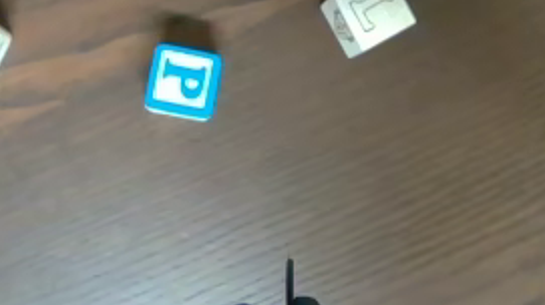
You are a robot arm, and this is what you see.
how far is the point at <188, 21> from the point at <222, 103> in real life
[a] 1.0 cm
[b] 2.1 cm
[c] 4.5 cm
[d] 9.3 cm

[c] 4.5 cm

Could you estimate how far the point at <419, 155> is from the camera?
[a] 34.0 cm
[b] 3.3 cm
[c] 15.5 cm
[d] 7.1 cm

[a] 34.0 cm

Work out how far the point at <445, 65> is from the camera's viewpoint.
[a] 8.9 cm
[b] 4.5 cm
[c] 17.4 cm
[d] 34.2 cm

[d] 34.2 cm

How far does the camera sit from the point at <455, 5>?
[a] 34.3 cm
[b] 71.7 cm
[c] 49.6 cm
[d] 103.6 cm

[a] 34.3 cm

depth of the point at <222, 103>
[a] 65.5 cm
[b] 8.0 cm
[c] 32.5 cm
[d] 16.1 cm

[c] 32.5 cm

